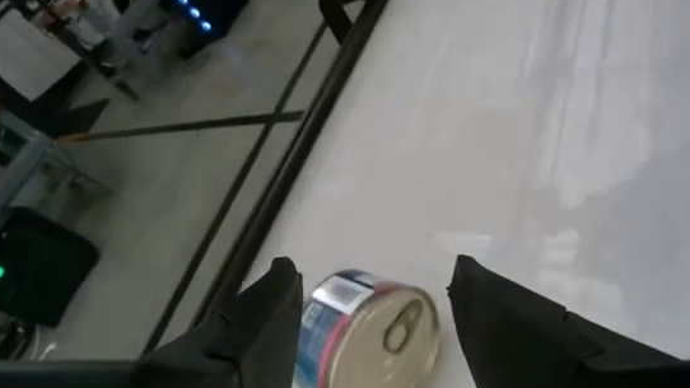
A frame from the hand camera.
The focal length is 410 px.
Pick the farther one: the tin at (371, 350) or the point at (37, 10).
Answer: the point at (37, 10)
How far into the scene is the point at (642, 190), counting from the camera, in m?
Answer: approximately 0.263 m
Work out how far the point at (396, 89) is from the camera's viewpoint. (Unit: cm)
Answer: approximately 45.4 cm
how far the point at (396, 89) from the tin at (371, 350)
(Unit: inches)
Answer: approximately 12.2 in
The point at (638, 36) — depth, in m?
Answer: approximately 0.329 m
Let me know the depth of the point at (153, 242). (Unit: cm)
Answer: approximately 212.1 cm
